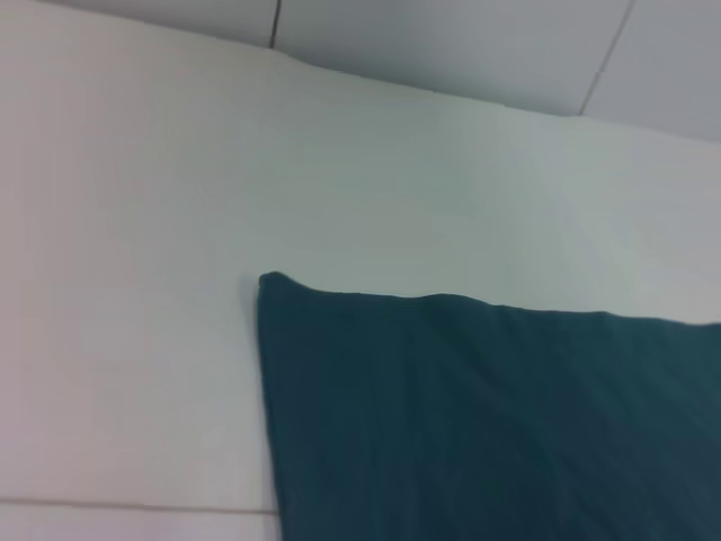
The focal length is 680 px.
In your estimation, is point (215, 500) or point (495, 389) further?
point (495, 389)

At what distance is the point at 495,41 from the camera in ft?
2.59

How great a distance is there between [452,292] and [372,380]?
124mm

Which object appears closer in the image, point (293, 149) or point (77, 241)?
point (77, 241)

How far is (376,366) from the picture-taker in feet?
1.34

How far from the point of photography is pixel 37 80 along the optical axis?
1.902ft

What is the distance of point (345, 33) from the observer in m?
0.76

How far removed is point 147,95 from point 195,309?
0.28 m

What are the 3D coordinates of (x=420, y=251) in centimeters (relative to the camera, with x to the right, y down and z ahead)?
(5.2, -1.8, 52.9)

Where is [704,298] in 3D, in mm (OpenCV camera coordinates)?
(298, 19, 589)

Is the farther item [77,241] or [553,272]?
[553,272]

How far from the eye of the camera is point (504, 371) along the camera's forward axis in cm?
43.8

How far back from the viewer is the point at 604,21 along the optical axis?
2.608 feet

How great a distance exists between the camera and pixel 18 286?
0.39m

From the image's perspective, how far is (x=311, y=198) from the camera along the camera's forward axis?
549 millimetres

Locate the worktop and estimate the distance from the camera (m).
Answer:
(135,283), 0.416 m

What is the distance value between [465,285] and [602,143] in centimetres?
40.5

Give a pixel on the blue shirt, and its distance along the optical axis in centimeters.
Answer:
[472, 418], 39.7 centimeters

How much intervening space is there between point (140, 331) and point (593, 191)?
0.49 m
